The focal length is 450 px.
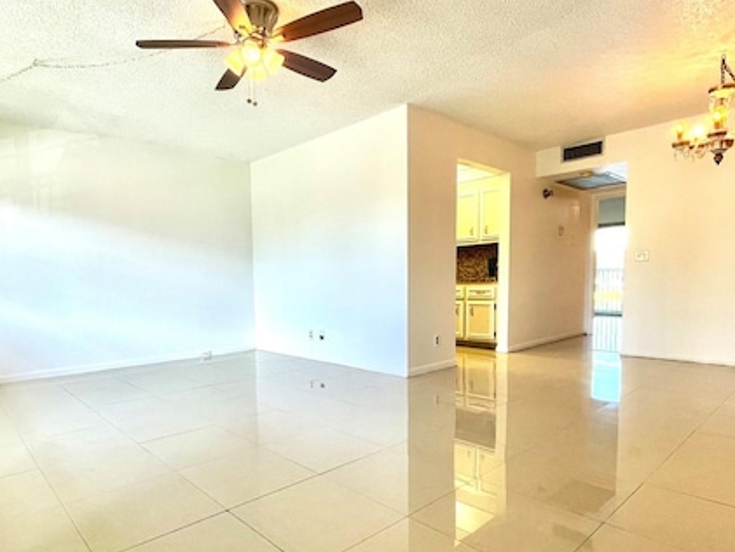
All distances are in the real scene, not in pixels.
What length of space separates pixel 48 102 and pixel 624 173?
695 centimetres

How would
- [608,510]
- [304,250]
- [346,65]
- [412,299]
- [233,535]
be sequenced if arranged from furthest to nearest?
[304,250], [412,299], [346,65], [608,510], [233,535]

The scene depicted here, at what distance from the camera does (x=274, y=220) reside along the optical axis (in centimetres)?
600

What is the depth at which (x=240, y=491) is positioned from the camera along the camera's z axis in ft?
6.70

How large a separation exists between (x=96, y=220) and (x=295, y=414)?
3315 millimetres

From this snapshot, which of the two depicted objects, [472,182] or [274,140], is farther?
[472,182]

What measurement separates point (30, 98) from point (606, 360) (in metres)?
6.52

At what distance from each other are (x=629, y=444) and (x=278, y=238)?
436 cm

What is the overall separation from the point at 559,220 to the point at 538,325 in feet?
5.19

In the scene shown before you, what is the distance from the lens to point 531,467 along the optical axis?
8.25 feet

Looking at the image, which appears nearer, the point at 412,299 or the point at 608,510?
the point at 608,510

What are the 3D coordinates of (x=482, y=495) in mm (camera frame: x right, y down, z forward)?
(521, 1038, 2153)

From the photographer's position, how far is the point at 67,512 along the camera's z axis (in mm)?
1740

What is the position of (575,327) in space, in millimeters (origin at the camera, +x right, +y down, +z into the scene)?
(3130, 861, 7658)

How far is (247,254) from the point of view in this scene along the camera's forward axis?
20.4 ft

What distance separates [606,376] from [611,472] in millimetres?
2578

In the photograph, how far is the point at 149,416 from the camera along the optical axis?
313 cm

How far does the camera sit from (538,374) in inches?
192

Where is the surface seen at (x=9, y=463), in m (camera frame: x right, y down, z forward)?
(-2.05, 1.08, 2.19)

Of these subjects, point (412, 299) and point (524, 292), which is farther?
point (524, 292)

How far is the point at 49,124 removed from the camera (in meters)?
4.32

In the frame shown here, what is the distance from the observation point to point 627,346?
6.06 m

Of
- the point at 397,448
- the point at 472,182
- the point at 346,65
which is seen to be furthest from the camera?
the point at 472,182
